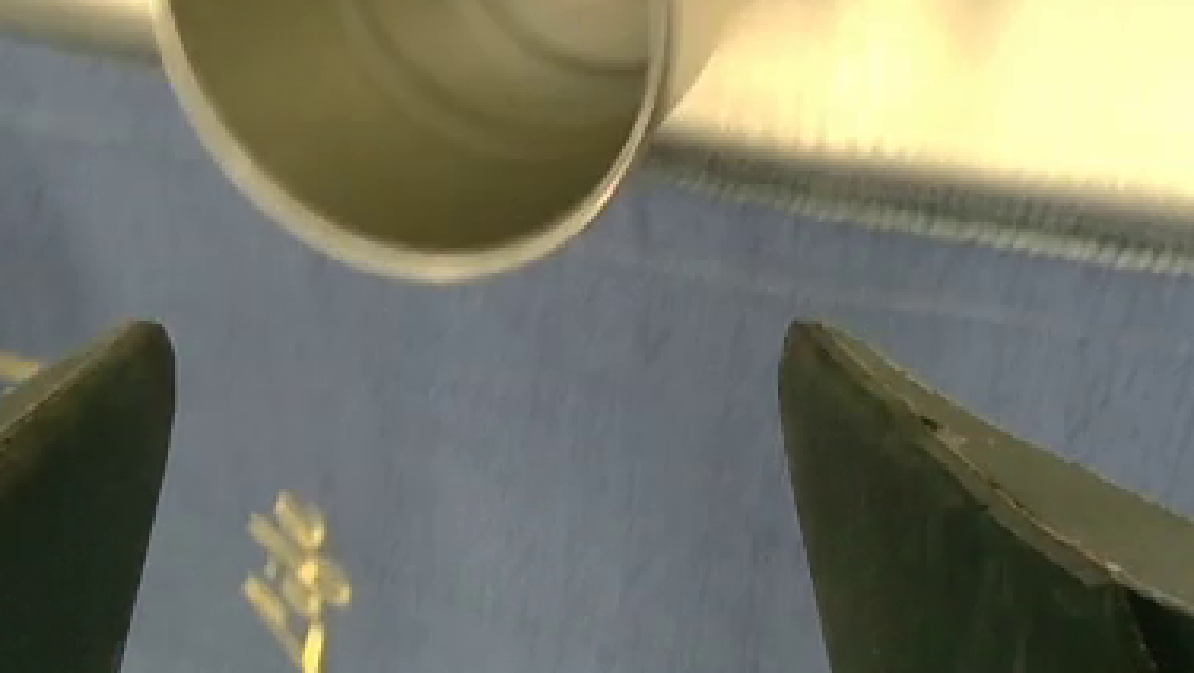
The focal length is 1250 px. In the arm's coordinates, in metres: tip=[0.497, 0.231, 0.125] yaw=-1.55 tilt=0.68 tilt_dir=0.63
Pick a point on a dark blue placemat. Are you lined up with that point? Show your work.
Dark blue placemat: pixel (474, 658)
Spot straight below the gripper: (544, 272)
Offset right in the picture ≈ -0.051 m
Offset up in the picture ≈ -0.148 m
Picture right, in the arm's axes = (cos(yaw), sin(yaw)) = (cos(-1.55), sin(-1.55)) = (0.021, -1.000)
Picture up, in the arm's axes = (-sin(yaw), cos(yaw)) = (1.000, 0.021)
Move = offset right × picture right + offset up × picture up = -0.051 × (0.021, -1.000) + (-0.148) × (1.000, 0.021) = (-0.149, 0.048) m
Goal = tip + move = (0.497, 0.231) + (-0.149, 0.048) = (0.348, 0.279) m
Distance to move = √((-0.149)² + 0.048²) = 0.157 m
Lined up (within 0.02 m)? 0.157 ≥ 0.02, so no
